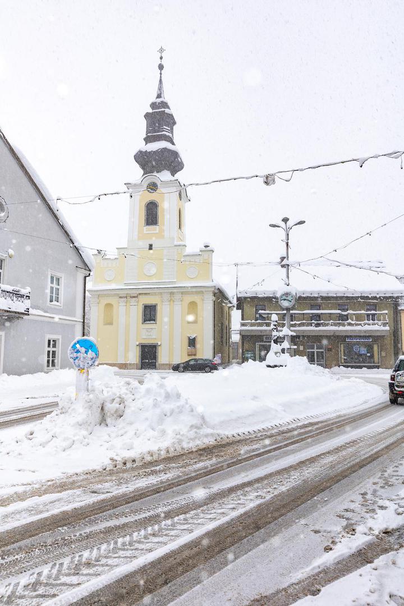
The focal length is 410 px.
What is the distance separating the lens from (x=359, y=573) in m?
3.09

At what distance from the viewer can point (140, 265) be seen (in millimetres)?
39531

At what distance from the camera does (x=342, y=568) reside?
10.5ft

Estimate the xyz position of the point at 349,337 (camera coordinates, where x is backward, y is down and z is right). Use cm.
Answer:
(-3962, 331, 1414)

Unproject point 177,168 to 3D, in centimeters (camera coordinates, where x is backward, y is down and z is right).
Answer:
(-4197, -1366, -254)

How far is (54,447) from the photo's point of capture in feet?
21.9

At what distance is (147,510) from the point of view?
4391mm

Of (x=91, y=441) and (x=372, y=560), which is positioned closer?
(x=372, y=560)

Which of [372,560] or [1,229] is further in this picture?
[1,229]

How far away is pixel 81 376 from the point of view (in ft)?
26.6

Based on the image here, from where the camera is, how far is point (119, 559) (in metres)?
3.32

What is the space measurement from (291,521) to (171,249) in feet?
117

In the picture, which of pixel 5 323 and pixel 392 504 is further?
pixel 5 323

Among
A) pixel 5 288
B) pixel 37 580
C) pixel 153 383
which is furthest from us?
pixel 5 288

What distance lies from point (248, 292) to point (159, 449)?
34535 mm

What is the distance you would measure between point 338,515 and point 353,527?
0.33 m

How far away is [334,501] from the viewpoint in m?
4.66

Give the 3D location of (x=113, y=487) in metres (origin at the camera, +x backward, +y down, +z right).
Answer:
(-5.10, 2.28, -1.09)

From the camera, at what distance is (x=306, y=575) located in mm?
3104

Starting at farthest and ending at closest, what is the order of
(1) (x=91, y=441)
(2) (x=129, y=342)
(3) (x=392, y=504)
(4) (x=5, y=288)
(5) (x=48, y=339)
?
1. (2) (x=129, y=342)
2. (5) (x=48, y=339)
3. (4) (x=5, y=288)
4. (1) (x=91, y=441)
5. (3) (x=392, y=504)

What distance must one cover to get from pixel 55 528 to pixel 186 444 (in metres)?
3.68

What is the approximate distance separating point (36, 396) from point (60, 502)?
38.6ft

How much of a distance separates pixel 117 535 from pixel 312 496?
2.33m
